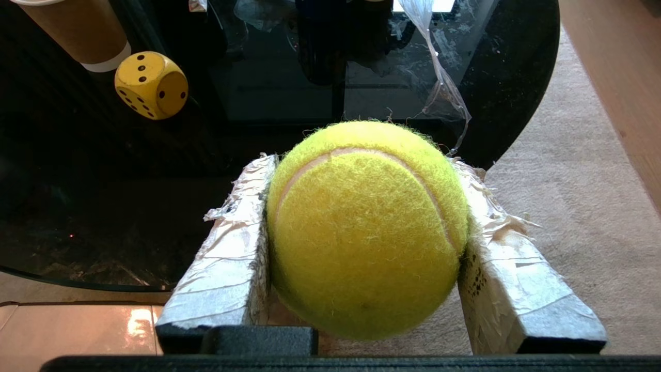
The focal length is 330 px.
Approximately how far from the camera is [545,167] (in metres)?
0.809

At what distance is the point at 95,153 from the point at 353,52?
0.990 feet

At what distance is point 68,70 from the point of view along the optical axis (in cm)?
38.3

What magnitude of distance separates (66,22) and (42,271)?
23.8cm

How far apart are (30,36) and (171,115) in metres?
0.235

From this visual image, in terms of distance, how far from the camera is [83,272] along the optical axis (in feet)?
0.932

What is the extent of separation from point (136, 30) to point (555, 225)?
86.5 cm

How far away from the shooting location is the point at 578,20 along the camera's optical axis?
105.9cm

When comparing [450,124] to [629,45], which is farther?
[629,45]

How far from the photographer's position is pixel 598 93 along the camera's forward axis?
0.919 meters

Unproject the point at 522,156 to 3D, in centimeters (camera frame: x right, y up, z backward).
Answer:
(47.4, 8.0, -82.2)

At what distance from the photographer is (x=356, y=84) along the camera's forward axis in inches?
14.88

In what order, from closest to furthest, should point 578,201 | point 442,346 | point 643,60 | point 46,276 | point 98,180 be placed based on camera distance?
point 46,276 < point 98,180 < point 442,346 < point 578,201 < point 643,60

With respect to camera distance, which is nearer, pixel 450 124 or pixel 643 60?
pixel 450 124

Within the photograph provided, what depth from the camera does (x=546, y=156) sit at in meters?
0.823

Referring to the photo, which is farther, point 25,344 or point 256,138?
point 25,344

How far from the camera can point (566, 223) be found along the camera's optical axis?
74.6cm

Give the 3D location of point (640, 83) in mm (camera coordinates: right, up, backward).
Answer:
(893, 305, -955)

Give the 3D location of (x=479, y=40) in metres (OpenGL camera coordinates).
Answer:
(0.185, 0.186, -0.412)

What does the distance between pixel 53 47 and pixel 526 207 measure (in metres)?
0.892

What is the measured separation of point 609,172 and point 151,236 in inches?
38.96

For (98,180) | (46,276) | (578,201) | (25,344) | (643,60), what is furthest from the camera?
(643,60)

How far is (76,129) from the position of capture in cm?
34.6
